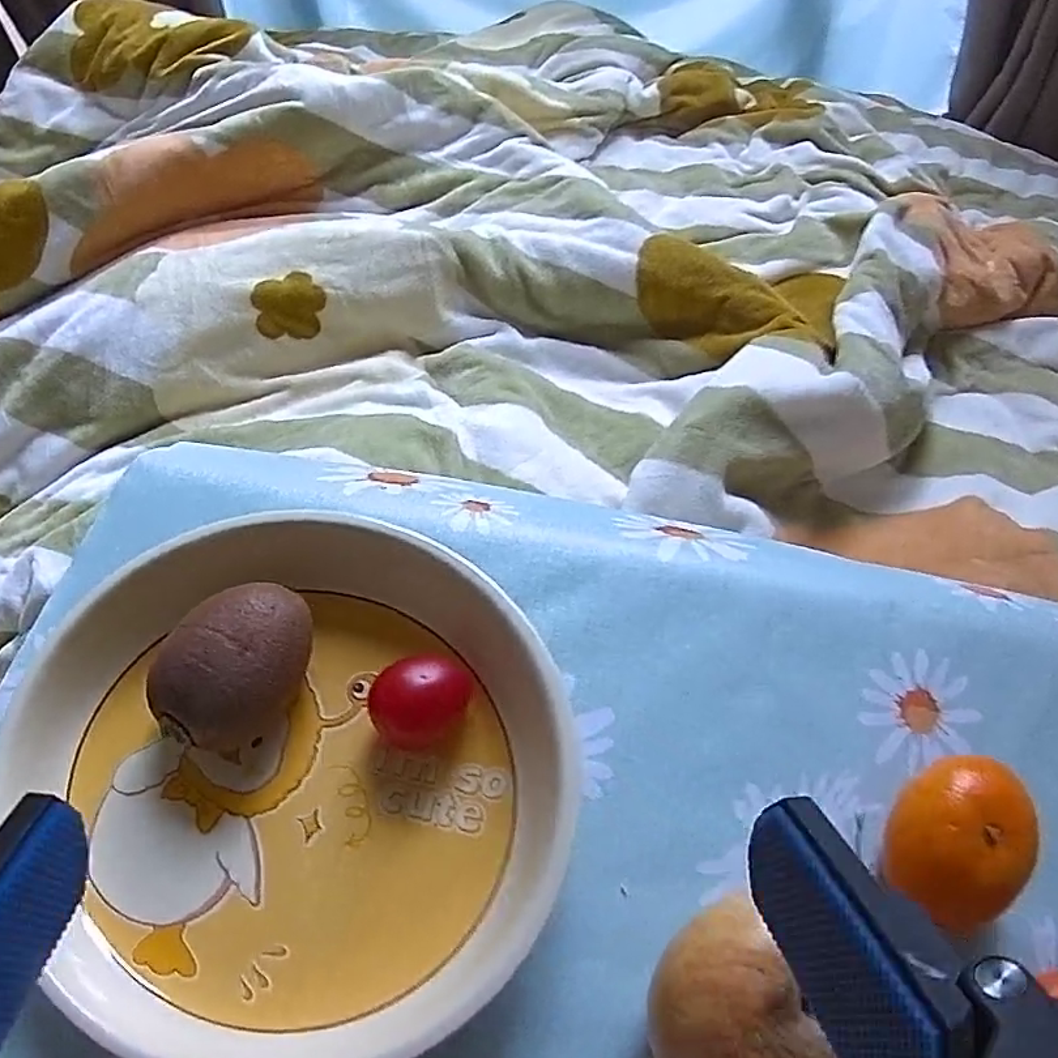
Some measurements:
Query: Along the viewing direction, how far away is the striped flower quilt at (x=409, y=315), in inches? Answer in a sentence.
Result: From the viewpoint of this photo, the striped flower quilt is 25.5 inches away.
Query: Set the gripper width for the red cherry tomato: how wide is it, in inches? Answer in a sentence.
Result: To fit around the red cherry tomato, the fingers should spread 1.2 inches.
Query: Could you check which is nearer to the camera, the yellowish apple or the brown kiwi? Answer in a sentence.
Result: Between the yellowish apple and the brown kiwi, the lens is nearest to the yellowish apple.
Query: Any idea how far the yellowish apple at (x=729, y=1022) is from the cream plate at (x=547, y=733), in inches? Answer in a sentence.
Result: The 3D distance between the yellowish apple and the cream plate comes to 4.2 inches.
